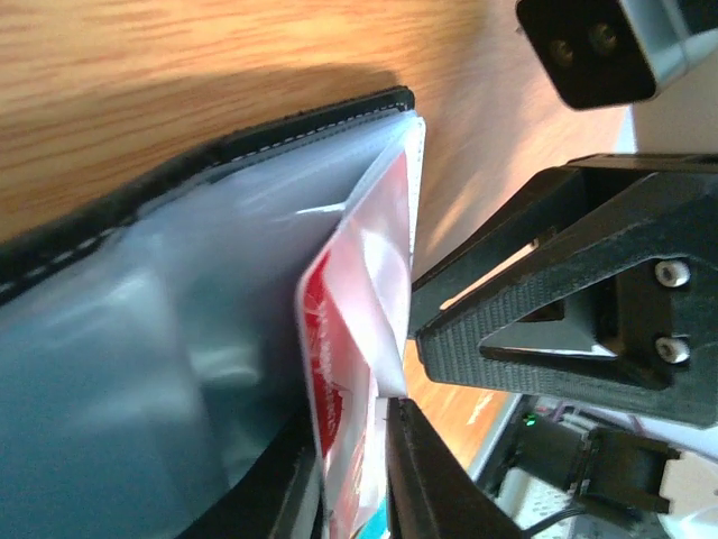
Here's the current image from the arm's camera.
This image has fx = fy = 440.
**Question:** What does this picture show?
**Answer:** A close-up shows black robot grippers at a clear plastic pouch with dark stitched edging and a red and white, card-like item at its opening, on a wooden surface.

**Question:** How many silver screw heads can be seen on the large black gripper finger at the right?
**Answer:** Two silver screw heads can be seen on it.

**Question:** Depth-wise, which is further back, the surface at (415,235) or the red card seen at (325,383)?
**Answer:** the surface at (415,235)

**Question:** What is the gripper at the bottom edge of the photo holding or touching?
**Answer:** Its dark fingers are at a thin, glossy red and white item that looks like a card or packet.

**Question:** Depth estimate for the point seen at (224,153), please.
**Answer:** roughly 2.8 inches

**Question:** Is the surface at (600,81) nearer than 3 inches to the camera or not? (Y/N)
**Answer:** N

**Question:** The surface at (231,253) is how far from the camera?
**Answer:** roughly 2.8 inches

